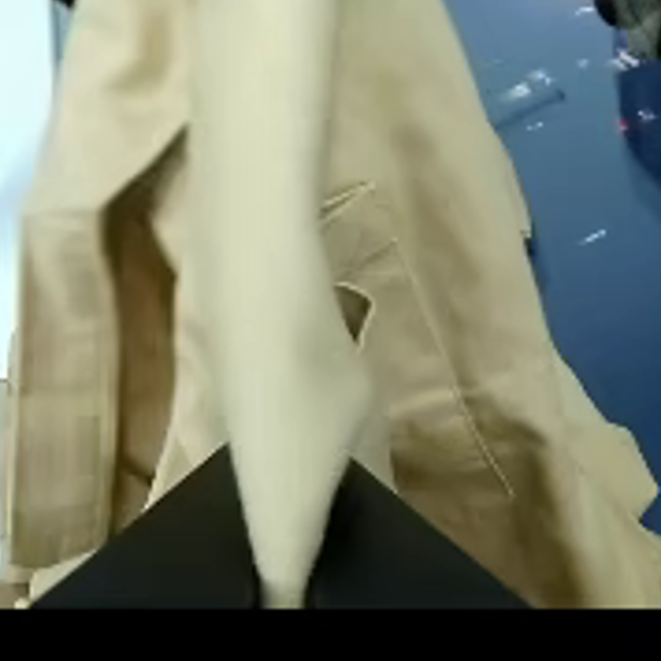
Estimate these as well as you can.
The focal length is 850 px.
1. how far is pixel <603, 232> from pixel <599, 76> in real life
(in millimetres) Digits only.
124
2. how far is pixel <607, 354> from pixel <577, 191> in real life
(in millimetres) Digits only.
111
3. how far is pixel <9, 321> from pixel <655, 469> in real life
(in millimetres) Digits only.
459
